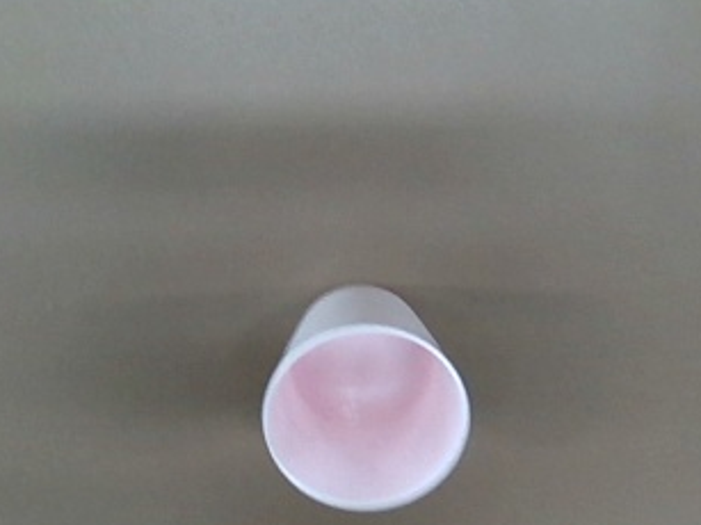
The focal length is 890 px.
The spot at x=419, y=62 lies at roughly 368mm from the camera.
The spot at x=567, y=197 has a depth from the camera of 385mm.
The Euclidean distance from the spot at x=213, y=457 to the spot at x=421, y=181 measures 161mm.
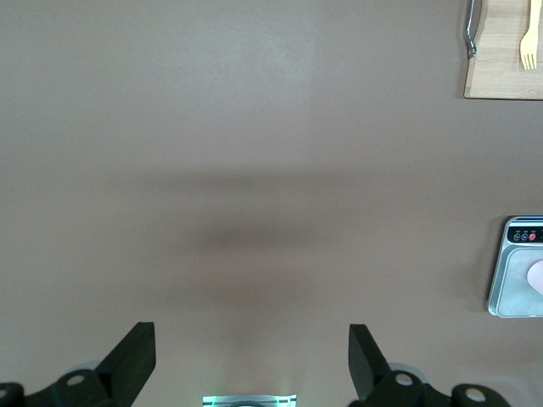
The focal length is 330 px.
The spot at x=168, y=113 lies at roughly 510mm from the camera.
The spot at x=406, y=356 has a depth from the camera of 673mm.
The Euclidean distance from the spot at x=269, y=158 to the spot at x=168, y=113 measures 173mm.
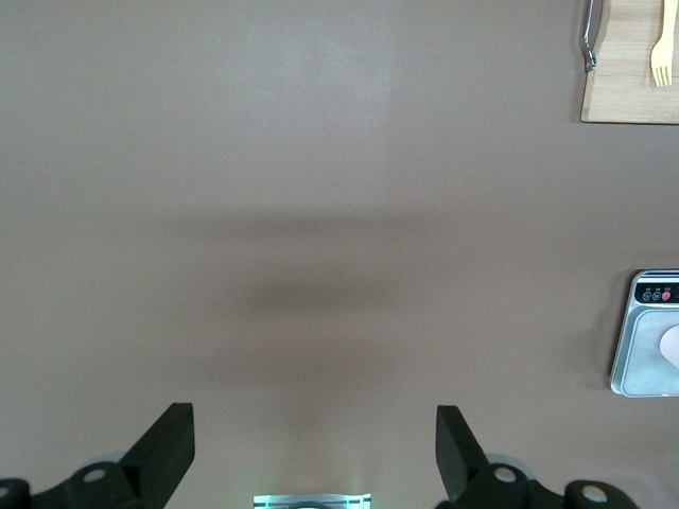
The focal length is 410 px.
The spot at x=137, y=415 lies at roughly 613mm from the camera.
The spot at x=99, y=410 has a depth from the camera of 607mm.
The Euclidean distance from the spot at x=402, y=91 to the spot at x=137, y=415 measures 594mm.
